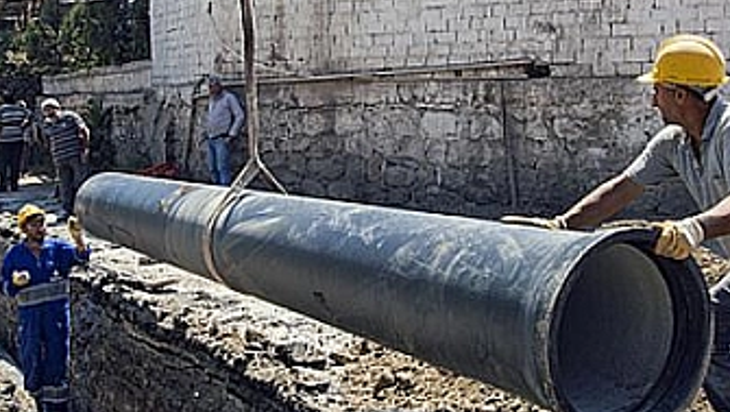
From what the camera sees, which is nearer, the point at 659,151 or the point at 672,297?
the point at 672,297

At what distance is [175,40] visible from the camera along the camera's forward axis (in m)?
15.7

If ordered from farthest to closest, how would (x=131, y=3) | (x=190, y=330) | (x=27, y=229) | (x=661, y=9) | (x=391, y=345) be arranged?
(x=131, y=3)
(x=661, y=9)
(x=27, y=229)
(x=190, y=330)
(x=391, y=345)

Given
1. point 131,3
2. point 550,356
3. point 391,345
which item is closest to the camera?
point 550,356

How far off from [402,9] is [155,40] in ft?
17.4

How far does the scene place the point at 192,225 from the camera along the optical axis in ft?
14.4

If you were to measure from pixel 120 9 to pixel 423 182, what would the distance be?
11926 millimetres

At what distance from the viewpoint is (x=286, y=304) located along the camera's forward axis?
3846 millimetres

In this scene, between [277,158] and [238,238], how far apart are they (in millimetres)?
9404

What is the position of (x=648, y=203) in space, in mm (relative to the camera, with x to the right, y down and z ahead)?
(2561, -19, 10609)

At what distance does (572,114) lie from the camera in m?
11.2

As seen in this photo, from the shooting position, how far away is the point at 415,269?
320cm

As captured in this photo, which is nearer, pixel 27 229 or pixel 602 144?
pixel 27 229

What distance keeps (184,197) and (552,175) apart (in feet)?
23.5

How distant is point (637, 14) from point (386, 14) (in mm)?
2825

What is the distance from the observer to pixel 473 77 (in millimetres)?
11814

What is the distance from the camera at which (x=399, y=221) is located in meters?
3.45

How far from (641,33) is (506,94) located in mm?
1464

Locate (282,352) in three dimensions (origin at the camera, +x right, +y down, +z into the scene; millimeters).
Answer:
(-393, 696, 5715)

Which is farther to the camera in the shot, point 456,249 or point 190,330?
point 190,330

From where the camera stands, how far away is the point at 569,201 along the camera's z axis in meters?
11.2

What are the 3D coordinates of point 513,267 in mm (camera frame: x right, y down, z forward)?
(366, 150, 2913)

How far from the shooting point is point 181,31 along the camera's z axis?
50.9 ft
